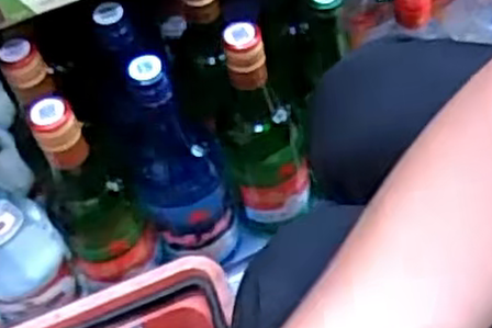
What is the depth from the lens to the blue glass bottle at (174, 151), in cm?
64.3
